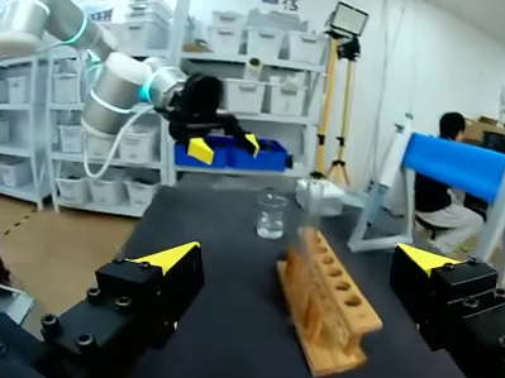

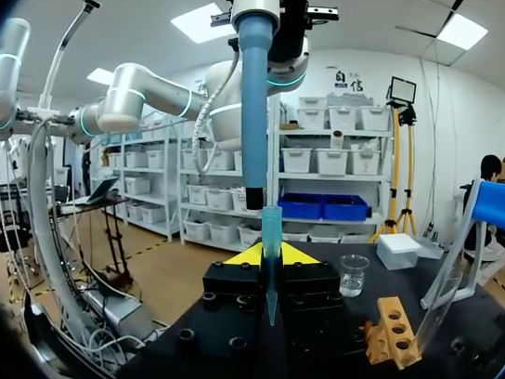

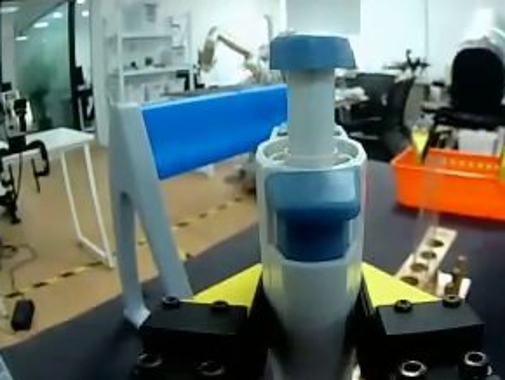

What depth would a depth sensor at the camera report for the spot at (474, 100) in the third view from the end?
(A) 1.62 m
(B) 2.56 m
(B) 2.56 m
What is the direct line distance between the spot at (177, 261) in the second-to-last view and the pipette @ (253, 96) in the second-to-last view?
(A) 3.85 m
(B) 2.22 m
(B) 2.22 m
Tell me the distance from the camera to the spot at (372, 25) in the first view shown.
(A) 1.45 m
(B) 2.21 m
(B) 2.21 m
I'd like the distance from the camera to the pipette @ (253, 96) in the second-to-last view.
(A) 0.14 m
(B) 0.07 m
(B) 0.07 m
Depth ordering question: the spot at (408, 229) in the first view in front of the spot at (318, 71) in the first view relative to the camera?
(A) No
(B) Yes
(B) Yes
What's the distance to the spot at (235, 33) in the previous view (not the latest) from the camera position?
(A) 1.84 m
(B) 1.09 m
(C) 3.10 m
(A) 1.84 m
